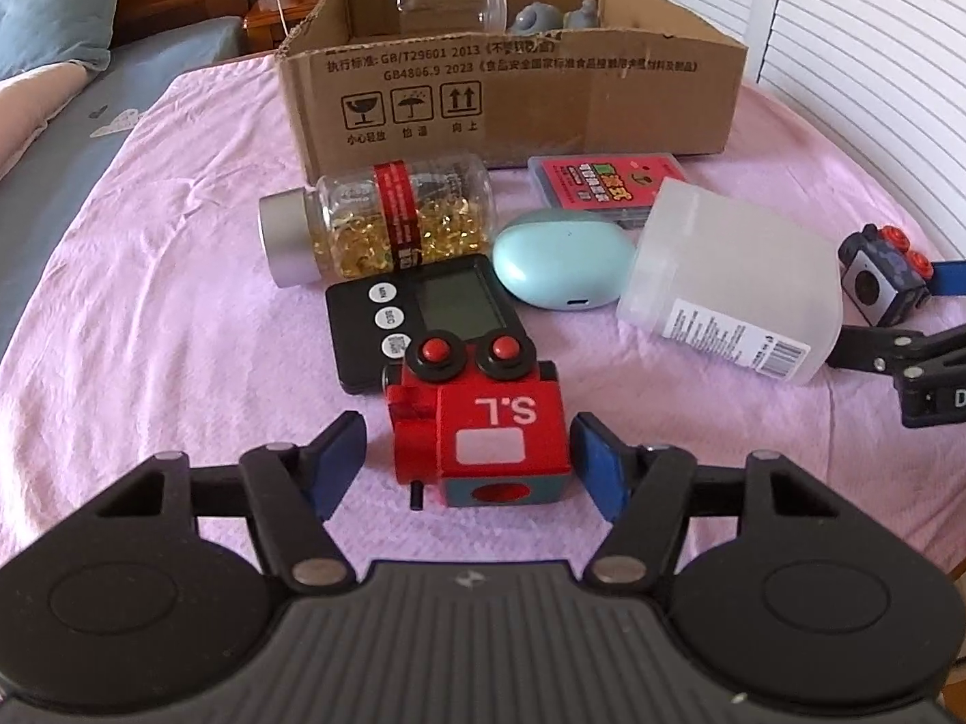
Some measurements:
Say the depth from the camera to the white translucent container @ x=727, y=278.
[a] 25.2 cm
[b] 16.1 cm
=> [b] 16.1 cm
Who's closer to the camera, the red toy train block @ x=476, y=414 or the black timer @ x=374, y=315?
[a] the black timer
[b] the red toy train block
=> [b] the red toy train block
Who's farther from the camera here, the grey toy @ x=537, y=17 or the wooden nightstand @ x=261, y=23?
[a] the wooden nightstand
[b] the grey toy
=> [a] the wooden nightstand
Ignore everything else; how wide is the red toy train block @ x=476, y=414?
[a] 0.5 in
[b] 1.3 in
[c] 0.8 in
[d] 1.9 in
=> [d] 1.9 in
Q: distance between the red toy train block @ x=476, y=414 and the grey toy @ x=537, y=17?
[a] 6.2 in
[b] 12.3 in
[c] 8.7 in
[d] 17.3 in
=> [b] 12.3 in
